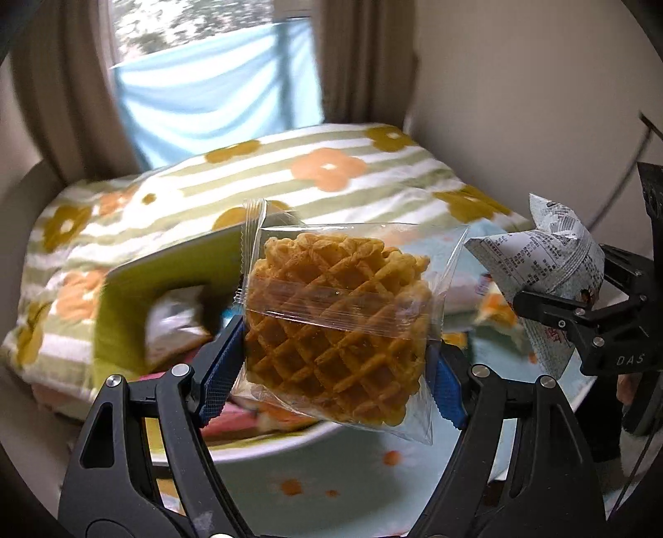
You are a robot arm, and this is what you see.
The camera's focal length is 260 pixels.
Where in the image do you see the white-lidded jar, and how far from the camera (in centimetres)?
not found

From the camera, how far is pixel column 310, row 450?
~25.5 centimeters

Of pixel column 319, row 159 and the box at column 137, row 306, which has the smaller depth?
the box at column 137, row 306

What's the depth of the golden waffle in this frame?
~8.9 centimeters

